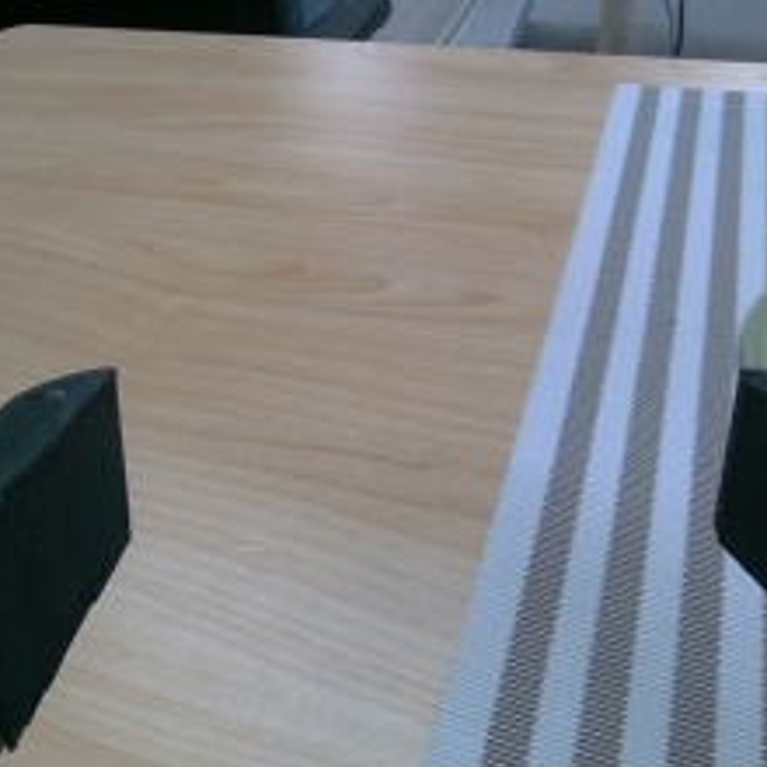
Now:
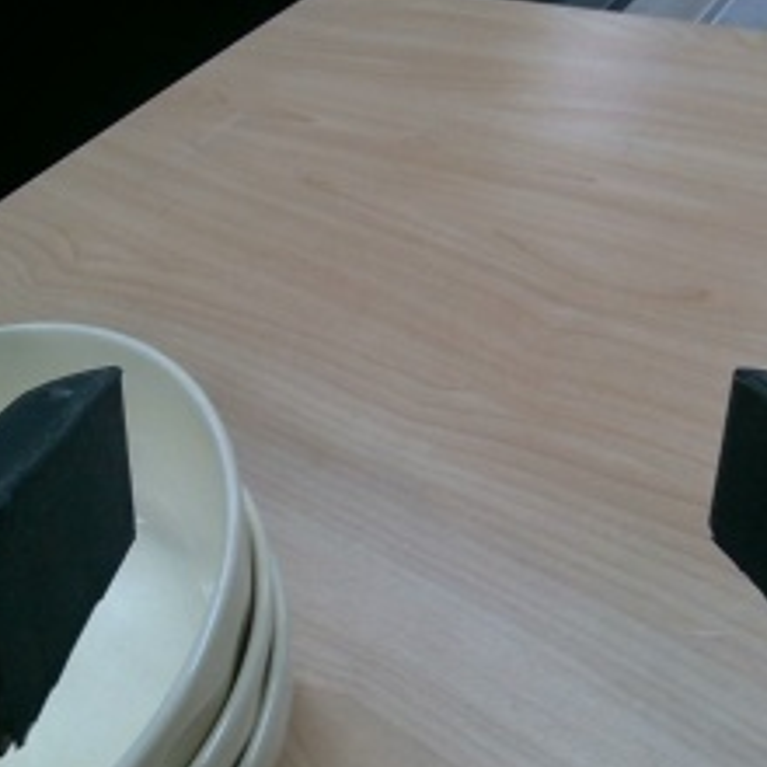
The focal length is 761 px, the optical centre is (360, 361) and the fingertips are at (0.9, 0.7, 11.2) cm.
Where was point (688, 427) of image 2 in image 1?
[269, 380]
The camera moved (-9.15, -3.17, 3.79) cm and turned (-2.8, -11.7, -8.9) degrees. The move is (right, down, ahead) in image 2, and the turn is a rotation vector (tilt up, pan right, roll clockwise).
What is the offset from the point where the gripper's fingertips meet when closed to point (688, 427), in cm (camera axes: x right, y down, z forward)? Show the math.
Match in image 1: (269, 380)
Lens distortion: small
Corrected for the turn = (269, 380) rotated by (2.8, 11.7, 8.9) degrees = (425, 341)
Parallax in x = 425 - 688 = -263 px
Pixels from centre = 425 - 360 = 65 px
Depth = (focal length * move right - pixels from centre * move ahead) / parallax = (761 * (-9.15) - 65 * 3.79) / (-263) = (-6963.15 - 246.35) / (-263) = -7209.5 / (-263) = 27.4 cm
Right of the camera = (x - centre x) * depth / focal length = (688 - 360) * 27.4 / 761 = 11.8 cm
Down from the camera = (y - centre y) * depth / focal length = (427 - 361) * 27.4 / 761 = 2.4 cm
From the fingertips = (right, down, depth) - fingertips = (11.8, 2.4, 27.4) - (0.9, 0.7, 11.2) = (10.9, 1.7, 16.2) cm
Between the fingers? no
